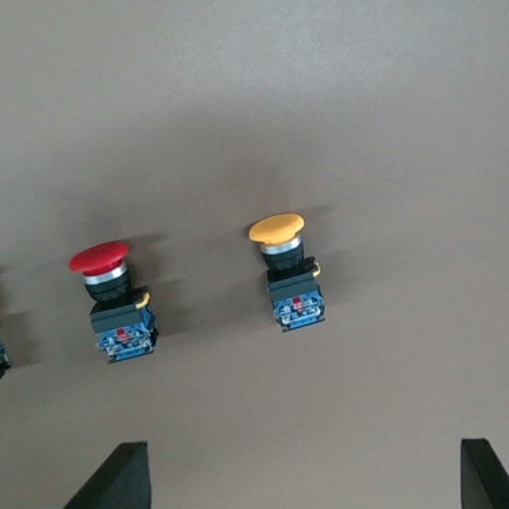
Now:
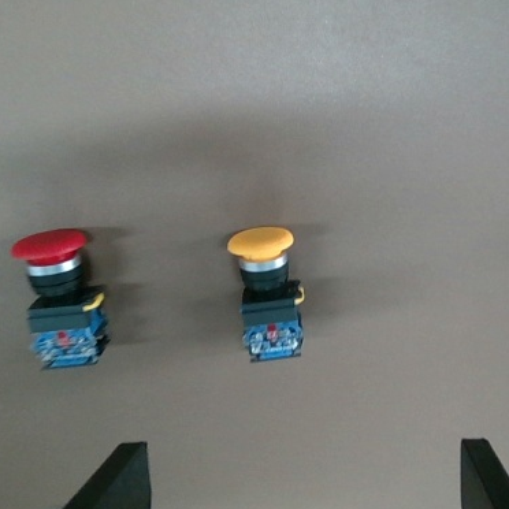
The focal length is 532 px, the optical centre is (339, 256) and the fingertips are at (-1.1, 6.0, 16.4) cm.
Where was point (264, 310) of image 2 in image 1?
[288, 285]
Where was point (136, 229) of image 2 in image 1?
[168, 233]
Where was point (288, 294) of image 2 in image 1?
[306, 270]
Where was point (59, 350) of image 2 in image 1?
[120, 345]
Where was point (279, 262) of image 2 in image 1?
[295, 242]
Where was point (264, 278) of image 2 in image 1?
[284, 258]
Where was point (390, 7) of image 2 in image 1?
[356, 10]
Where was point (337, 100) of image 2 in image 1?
[322, 98]
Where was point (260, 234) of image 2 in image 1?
[275, 221]
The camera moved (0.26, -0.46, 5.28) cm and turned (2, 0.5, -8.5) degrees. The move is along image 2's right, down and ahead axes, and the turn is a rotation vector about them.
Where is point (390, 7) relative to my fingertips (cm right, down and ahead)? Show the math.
Same point in image 1: (356, 10)
Lens distortion: small
Without the rotation = (356, 10) rotated by (-2, -0.5, 8.5) degrees = (385, 37)
Disparity in y = 37 − 7 = 30 px
Pixels from centre = 37 − 256 = -219 px
Depth = (focal length × move down − pixels from centre × move ahead) ÷ disparity = (532 × (-0.46) − (-219) × 5.28) ÷ 30 = (-244.72 − (-1156.32)) ÷ 30 = 911.6 ÷ 30 = 30.4 cm
Right of the camera = (x − centre x) × depth ÷ focal length = (390 − 339) × 30.4 ÷ 532 = 2.9 cm
Down from the camera = (y − centre y) × depth ÷ focal length = (7 − 256) × 30.4 ÷ 532 = -14.2 cm
Offset = (right, down, depth) − fingertips = (2.9, -14.2, 30.4) − (-1.1, 6.0, 16.4) = (4.0, -20.2, 14.0) cm
Would the fingertips close on that exact spot? no
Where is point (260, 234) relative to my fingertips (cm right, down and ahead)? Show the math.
Same point in image 1: (275, 221)
Lens distortion: small
Without the rotation = (275, 221) rotated by (-2, -0.5, 8.5) degrees = (275, 230)
Disparity in x = 275 − 260 = 15 px
Pixels from centre = 275 − 339 = -64 px
Depth = (focal length × move right − pixels from centre × move ahead) ÷ disparity = (532 × 0.26 − (-64) × 5.28) ÷ 15 = (138.32 − (-337.92)) ÷ 15 = 476.24 ÷ 15 = 31.7 cm
Right of the camera = (x − centre x) × depth ÷ focal length = (260 − 339) × 31.7 ÷ 532 = -4.7 cm
Down from the camera = (y − centre y) × depth ÷ focal length = (234 − 256) × 31.7 ÷ 532 = -1.3 cm
Offset = (right, down, depth) − fingertips = (-4.7, -1.3, 31.7) − (-1.1, 6.0, 16.4) = (-3.6, -7.3, 15.3) cm
Would the fingertips close on that exact spot? no
